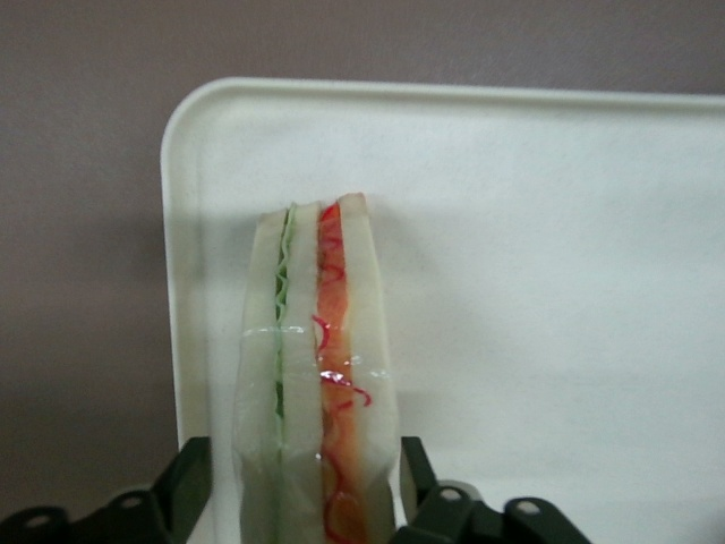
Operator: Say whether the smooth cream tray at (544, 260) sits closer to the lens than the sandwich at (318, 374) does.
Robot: No.
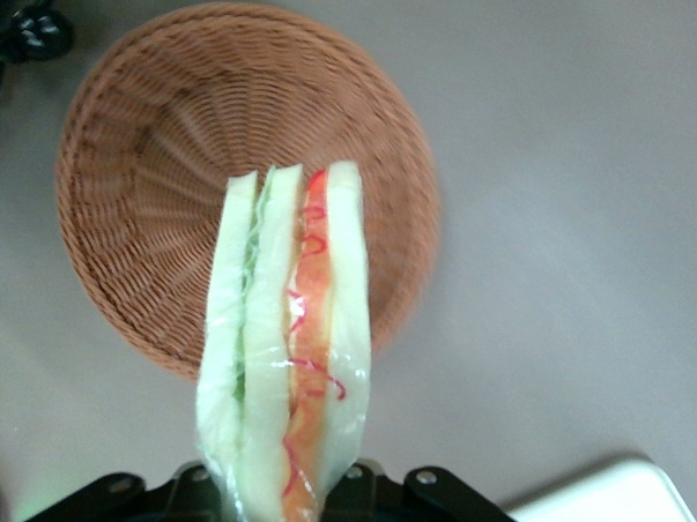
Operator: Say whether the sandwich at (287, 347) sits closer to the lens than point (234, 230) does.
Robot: Yes.
